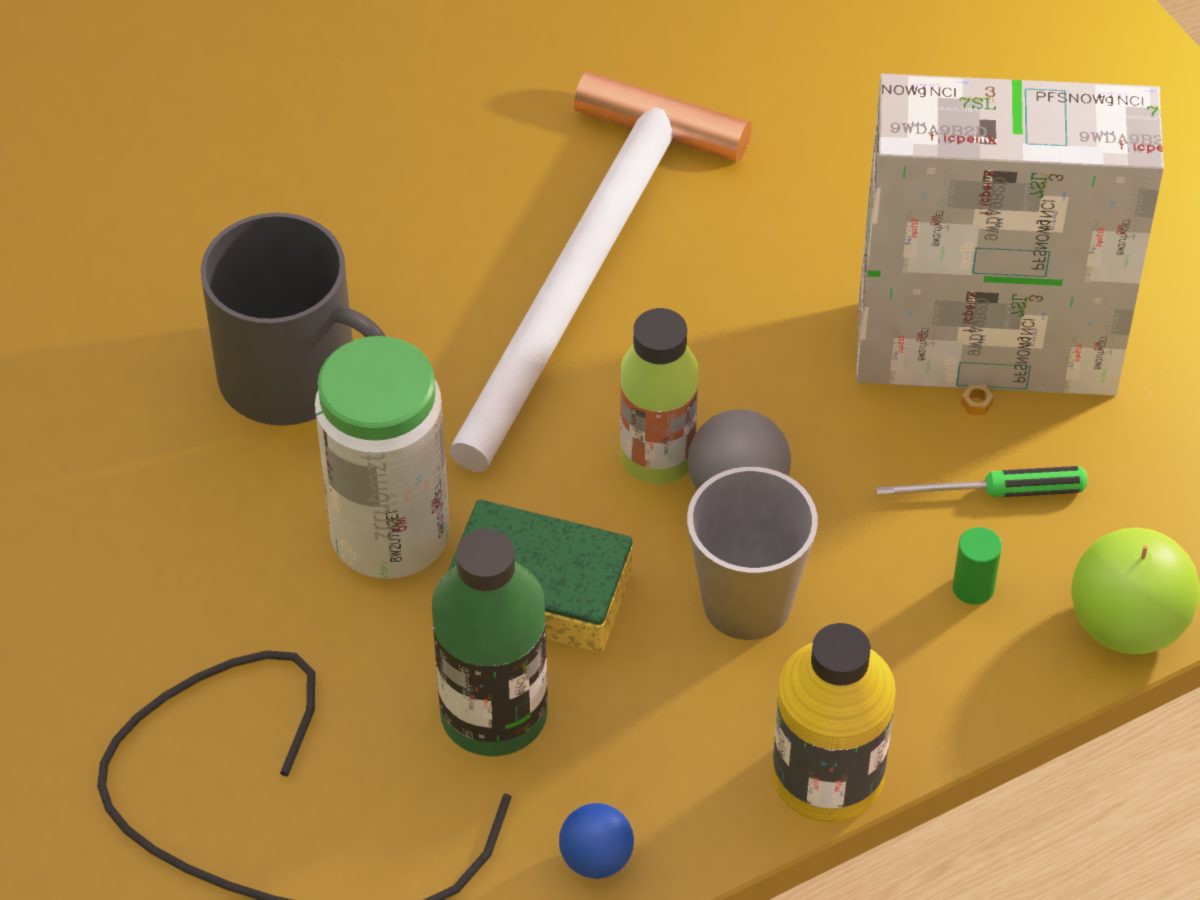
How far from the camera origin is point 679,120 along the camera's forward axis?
1.992 metres

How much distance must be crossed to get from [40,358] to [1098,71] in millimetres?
695

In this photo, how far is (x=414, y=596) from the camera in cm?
180.6

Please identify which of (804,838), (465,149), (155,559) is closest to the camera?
(804,838)

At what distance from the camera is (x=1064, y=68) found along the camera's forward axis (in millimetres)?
2051

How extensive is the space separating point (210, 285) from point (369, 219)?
0.526 ft

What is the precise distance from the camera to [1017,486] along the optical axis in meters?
1.835

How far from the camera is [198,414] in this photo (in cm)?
188.4

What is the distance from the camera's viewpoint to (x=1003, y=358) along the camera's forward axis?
1869 mm

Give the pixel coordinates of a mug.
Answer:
(272, 286)

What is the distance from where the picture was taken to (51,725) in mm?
1755

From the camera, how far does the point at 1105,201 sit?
1754 mm

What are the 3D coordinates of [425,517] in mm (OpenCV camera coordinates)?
(-97, 37, 1774)

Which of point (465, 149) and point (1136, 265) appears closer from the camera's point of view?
point (1136, 265)

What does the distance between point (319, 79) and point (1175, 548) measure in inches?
25.42

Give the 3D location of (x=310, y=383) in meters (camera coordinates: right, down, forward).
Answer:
(-0.168, -0.039, 1.854)

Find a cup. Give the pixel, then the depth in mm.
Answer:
[750, 536], 1794 mm

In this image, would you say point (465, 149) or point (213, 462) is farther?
point (465, 149)

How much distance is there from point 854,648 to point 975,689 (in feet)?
0.513
